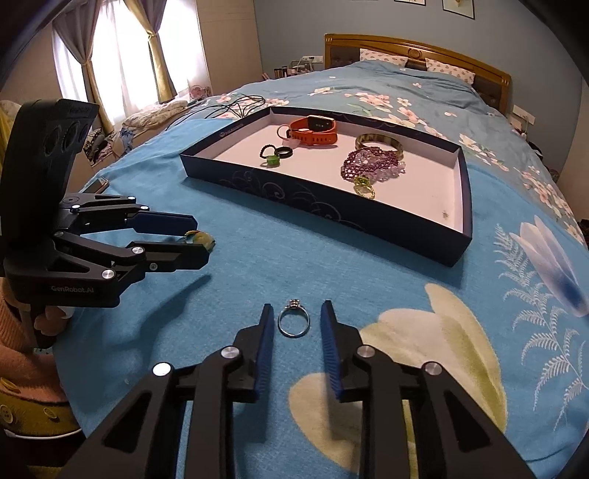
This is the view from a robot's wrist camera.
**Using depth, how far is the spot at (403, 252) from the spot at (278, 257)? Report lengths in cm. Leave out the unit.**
9.0

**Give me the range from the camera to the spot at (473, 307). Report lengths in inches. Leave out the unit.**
4.6

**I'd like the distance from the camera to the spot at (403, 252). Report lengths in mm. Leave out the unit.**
151

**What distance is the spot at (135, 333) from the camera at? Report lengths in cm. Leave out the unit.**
12.4

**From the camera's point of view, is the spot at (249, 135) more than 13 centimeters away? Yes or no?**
yes

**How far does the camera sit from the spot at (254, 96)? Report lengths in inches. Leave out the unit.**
35.5

